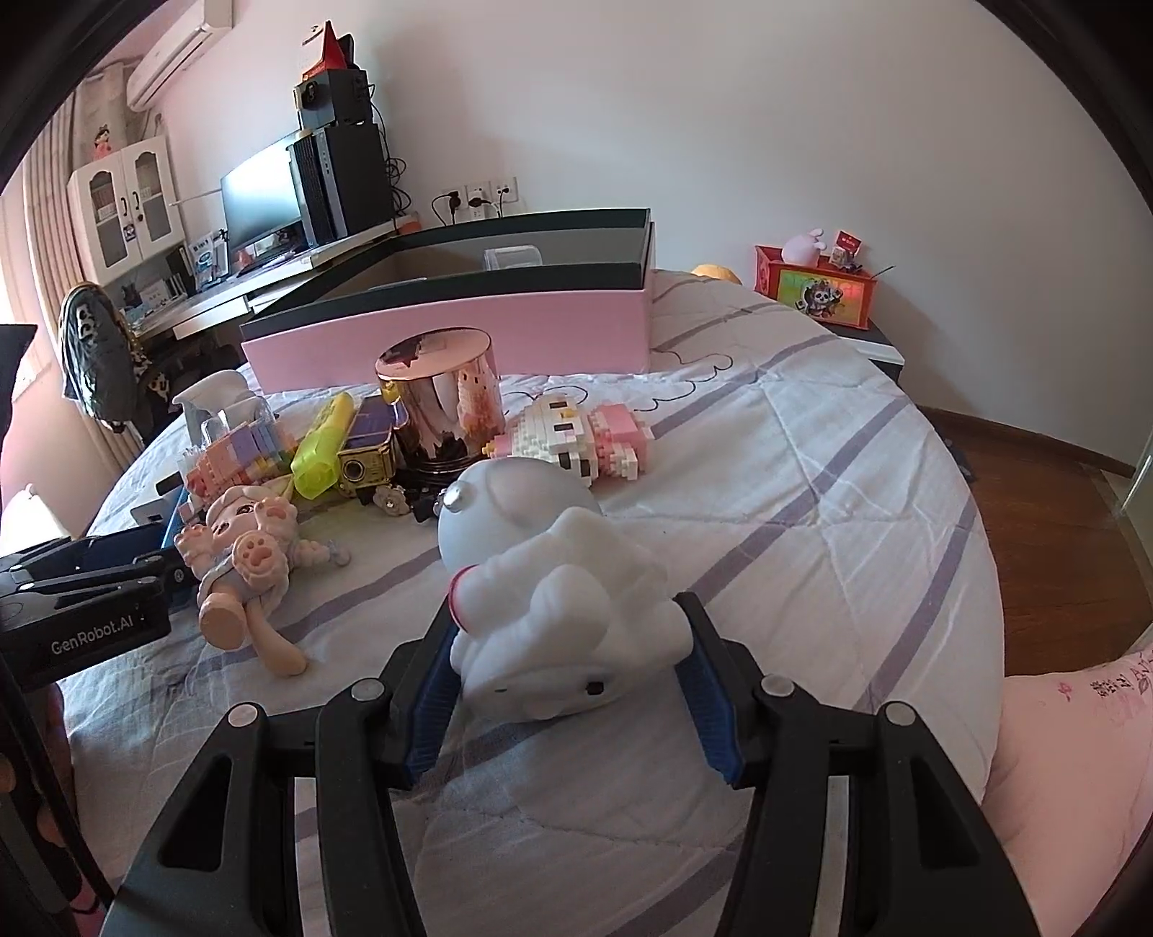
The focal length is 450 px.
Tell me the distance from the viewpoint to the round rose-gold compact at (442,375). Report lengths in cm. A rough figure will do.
14cm
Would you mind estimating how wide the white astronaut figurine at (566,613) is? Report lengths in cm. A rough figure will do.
4cm
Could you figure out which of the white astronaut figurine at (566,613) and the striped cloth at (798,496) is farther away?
The striped cloth
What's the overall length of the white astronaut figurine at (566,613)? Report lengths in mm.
60mm
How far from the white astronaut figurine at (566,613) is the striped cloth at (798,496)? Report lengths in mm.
106mm
